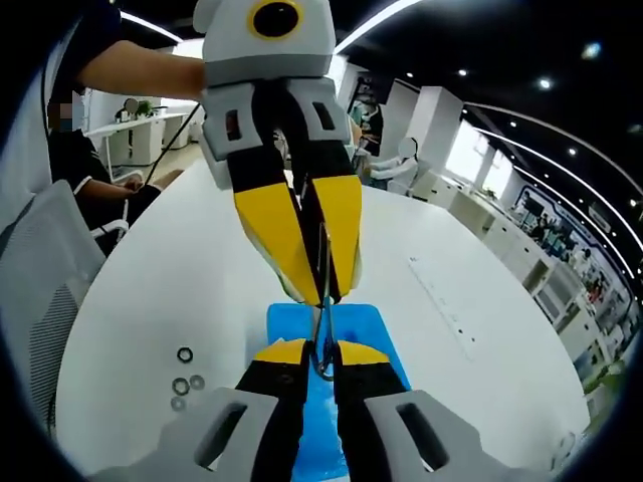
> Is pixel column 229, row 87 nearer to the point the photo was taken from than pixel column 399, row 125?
yep
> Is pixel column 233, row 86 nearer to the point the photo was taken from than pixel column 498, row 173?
yep
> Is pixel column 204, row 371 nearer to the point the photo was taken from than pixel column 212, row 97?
nope
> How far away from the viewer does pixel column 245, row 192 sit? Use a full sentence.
Relative to the camera, pixel column 245, row 192 sits at a depth of 0.07 m.
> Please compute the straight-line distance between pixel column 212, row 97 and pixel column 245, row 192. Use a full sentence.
Pixel column 245, row 192 lies at a distance from pixel column 212, row 97 of about 0.07 m.
